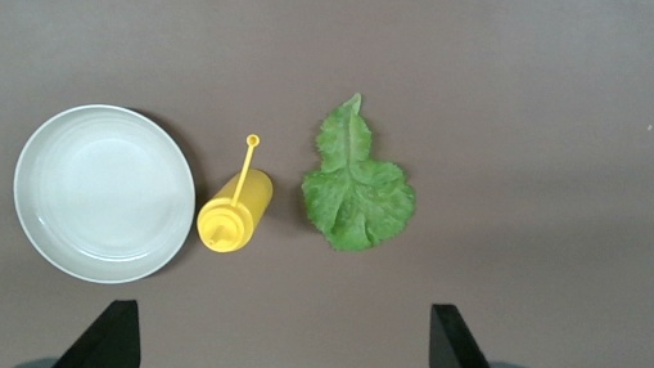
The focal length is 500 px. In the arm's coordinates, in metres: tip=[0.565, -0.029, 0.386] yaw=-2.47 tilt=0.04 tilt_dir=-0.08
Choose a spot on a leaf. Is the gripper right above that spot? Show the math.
Leaf: at (360, 200)
Spot straight below the gripper: (319, 157)
Gap right in the image ≈ 0.045 m
Gap up in the image ≈ -0.045 m
Image right, in the arm's axes = (cos(yaw), sin(yaw)) = (cos(-2.47), sin(-2.47)) = (-0.783, -0.622)
Image up, in the arm's axes = (-sin(yaw), cos(yaw)) = (0.622, -0.783)
Move = gap right × image right + gap up × image up = 0.045 × (-0.783, -0.622) + (-0.045) × (0.622, -0.783) = (-0.063, 0.007) m
Goal = tip + move = (0.565, -0.029) + (-0.063, 0.007) = (0.502, -0.022) m
Length of the move = √((-0.063)² + 0.007²) = 0.063 m
Lined up (within 0.02 m)? 0.063 ≥ 0.02, so no
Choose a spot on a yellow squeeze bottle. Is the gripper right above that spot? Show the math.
Yellow squeeze bottle: at (229, 219)
Spot straight below the gripper: (319, 157)
Gap right in the image ≈ -0.069 m
Gap up in the image ≈ -0.029 m
Image right, in the arm's axes = (cos(yaw), sin(yaw)) = (cos(-2.47), sin(-2.47)) = (-0.783, -0.622)
Image up, in the arm's axes = (-sin(yaw), cos(yaw)) = (0.622, -0.783)
Move = gap right × image right + gap up × image up = -0.069 × (-0.783, -0.622) + (-0.029) × (0.622, -0.783) = (0.036, 0.066) m
Goal = tip + move = (0.565, -0.029) + (0.036, 0.066) = (0.601, 0.037) m
Length of the move = √(0.036² + 0.066²) = 0.075 m
Lined up (within 0.02 m)? 0.075 ≥ 0.02, so no
